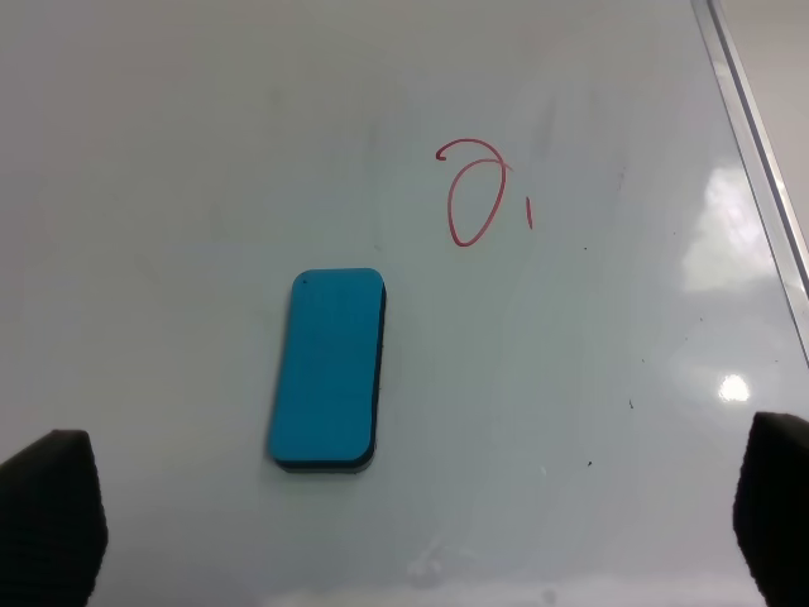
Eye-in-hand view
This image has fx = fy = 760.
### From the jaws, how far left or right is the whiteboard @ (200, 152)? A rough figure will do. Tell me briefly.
The side offset from the fingertips to the whiteboard @ (200, 152) works out to 14 centimeters left.

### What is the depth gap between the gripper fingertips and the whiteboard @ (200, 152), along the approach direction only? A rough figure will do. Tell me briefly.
The gripper's remaining advance to be level with the whiteboard @ (200, 152) is 42 centimeters.

